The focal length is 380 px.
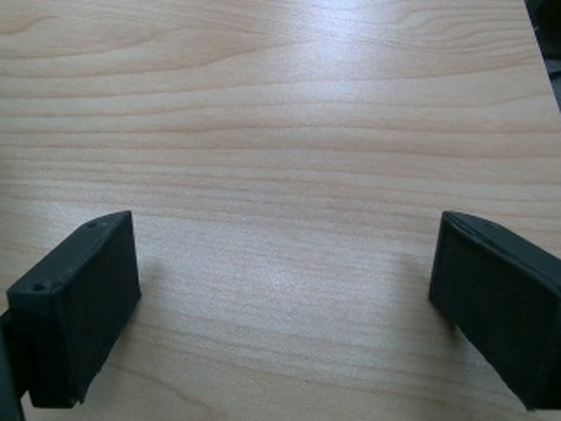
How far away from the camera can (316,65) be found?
0.478ft

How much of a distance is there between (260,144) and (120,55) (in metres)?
0.07

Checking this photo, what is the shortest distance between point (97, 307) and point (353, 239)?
0.07 m

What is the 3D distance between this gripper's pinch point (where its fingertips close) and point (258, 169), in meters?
0.02

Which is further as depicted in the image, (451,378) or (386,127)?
(386,127)

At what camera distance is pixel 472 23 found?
0.16 m

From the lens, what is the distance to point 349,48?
0.15 metres

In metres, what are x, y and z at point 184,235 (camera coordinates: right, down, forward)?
(-0.028, 0.007, 0.109)

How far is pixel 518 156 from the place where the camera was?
0.425ft

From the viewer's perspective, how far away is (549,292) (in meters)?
0.06

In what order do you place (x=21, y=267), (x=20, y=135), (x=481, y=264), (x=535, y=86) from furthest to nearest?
(x=535, y=86) → (x=20, y=135) → (x=21, y=267) → (x=481, y=264)

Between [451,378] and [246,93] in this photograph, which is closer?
[451,378]

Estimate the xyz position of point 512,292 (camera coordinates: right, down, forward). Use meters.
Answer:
(0.040, 0.014, 0.069)

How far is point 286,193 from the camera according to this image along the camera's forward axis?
0.387 ft

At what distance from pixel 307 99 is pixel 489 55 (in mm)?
76

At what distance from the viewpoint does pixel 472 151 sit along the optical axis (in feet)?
0.42

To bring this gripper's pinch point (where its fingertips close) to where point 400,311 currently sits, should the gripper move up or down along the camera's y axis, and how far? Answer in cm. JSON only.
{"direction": "down", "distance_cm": 2.0}

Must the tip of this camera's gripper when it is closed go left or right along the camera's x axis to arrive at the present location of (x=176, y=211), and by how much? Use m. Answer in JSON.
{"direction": "left", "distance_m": 0.032}

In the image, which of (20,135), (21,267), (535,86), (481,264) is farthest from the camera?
(535,86)

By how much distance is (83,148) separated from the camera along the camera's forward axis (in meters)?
0.12

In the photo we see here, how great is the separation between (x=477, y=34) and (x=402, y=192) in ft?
0.28

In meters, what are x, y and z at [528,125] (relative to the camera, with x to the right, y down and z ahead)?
(0.085, -0.029, 0.136)

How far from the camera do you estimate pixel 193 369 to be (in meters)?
0.09

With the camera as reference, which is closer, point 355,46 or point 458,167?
point 458,167

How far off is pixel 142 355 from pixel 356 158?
86mm

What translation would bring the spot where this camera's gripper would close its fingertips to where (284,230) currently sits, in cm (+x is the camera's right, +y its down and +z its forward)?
(0.0, -0.1, -0.1)
